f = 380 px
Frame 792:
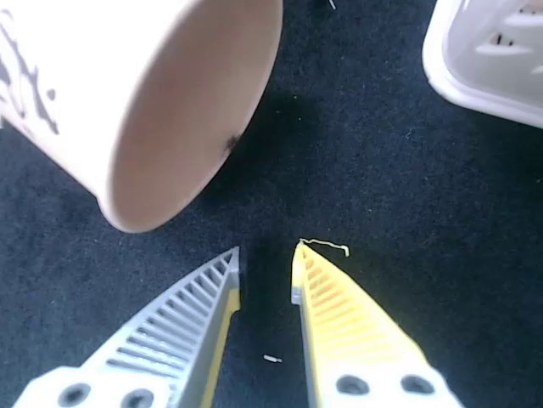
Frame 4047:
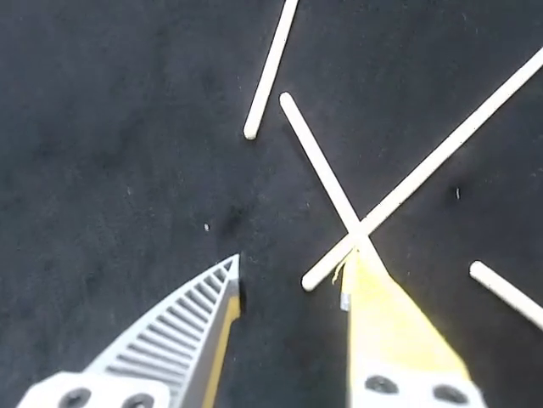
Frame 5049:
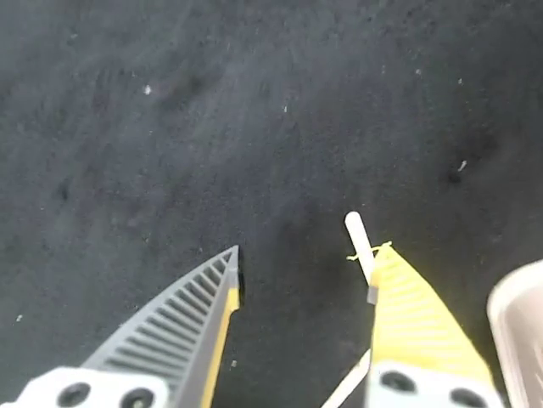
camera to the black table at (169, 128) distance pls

~138 millimetres.

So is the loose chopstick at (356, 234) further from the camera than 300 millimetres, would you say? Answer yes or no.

No.

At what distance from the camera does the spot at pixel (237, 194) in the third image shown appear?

~148 millimetres.

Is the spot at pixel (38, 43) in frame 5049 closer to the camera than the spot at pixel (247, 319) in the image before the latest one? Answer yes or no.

Yes.

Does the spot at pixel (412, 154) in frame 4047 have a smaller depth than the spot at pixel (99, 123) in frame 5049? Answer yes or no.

No.

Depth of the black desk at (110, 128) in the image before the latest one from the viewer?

~196 millimetres.

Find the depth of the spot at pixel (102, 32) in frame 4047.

~218 millimetres.

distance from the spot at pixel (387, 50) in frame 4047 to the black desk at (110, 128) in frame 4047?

~152 millimetres.

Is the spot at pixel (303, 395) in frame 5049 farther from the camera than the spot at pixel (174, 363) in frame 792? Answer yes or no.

Yes.

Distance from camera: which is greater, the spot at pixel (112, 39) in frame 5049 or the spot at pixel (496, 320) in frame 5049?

The spot at pixel (496, 320) in frame 5049.

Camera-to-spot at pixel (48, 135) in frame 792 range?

~81 millimetres.

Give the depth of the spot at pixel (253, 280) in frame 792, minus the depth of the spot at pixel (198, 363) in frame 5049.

53 millimetres.

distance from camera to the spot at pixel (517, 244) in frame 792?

~132 millimetres.

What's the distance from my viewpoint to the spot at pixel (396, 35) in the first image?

~144 millimetres.

